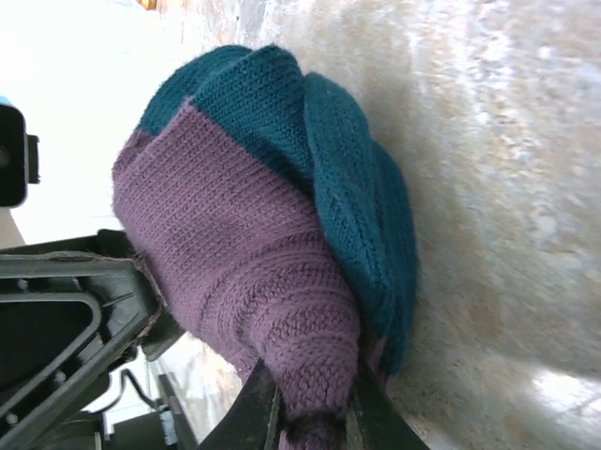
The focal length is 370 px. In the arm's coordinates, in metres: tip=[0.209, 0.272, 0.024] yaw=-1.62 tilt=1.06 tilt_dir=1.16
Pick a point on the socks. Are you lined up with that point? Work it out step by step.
Socks: pixel (254, 253)
Spot straight below the gripper: (311, 359)
Gap right in the picture ~ -0.001 m
Gap up in the picture ~ 0.029 m
Picture right, in the arm's axes = (cos(yaw), sin(yaw)) = (cos(-1.62), sin(-1.62)) = (-0.049, -0.999)
Picture up, in the arm's axes = (-sin(yaw), cos(yaw)) = (0.999, -0.049)
Move = gap right * picture right + gap up * picture up = -0.001 * (-0.049, -0.999) + 0.029 * (0.999, -0.049) = (0.029, 0.000) m
New position = tip + move = (0.209, 0.272) + (0.029, 0.000) = (0.238, 0.272) m
Length of the move = sqrt(0.029**2 + 0.000**2) = 0.029 m
Lined up (within 0.02 m)? 0.029 >= 0.02, so no
